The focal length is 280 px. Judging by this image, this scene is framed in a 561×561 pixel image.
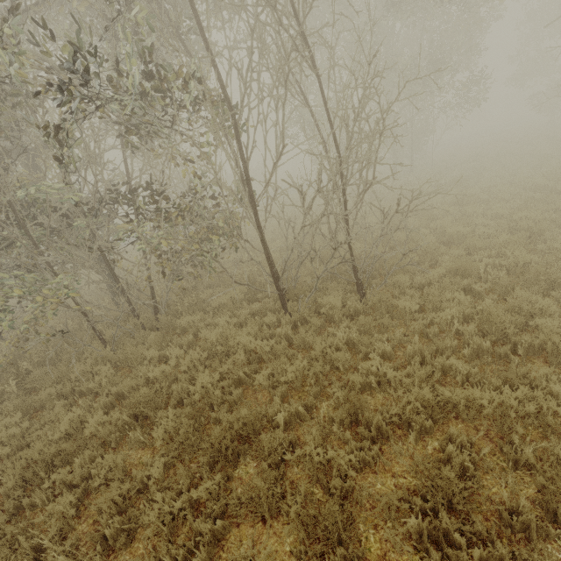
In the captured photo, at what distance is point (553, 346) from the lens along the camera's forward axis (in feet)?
13.9

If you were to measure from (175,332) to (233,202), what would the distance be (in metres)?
4.07

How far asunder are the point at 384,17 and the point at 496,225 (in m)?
11.2

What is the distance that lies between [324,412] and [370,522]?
1.56 m

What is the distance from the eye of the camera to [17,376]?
22.7 feet

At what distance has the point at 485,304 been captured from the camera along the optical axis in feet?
16.3

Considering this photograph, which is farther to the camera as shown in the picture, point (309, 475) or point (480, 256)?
point (480, 256)

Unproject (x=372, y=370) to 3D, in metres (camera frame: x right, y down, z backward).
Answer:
(1.56, 1.51, -4.72)

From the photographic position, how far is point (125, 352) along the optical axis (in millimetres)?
6637

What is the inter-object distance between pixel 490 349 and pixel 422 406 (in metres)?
1.79

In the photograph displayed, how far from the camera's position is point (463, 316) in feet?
18.4

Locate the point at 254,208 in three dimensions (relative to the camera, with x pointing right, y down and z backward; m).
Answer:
(-0.55, -1.54, -5.97)

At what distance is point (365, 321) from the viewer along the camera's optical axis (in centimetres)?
621

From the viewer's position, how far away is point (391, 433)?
3.72 meters

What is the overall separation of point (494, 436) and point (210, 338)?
5.50 m

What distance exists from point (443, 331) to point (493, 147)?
22.6 meters

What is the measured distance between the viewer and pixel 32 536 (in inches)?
150

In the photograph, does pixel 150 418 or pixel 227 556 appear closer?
pixel 227 556

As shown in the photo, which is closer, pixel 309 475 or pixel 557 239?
pixel 309 475

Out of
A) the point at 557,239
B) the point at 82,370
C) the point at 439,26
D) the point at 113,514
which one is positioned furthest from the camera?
the point at 439,26

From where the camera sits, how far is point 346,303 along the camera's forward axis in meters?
7.06

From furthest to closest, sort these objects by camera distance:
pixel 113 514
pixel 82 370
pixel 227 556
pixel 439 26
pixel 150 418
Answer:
pixel 439 26
pixel 82 370
pixel 150 418
pixel 113 514
pixel 227 556

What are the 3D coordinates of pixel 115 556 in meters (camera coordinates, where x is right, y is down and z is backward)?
(-2.04, 3.40, -3.46)
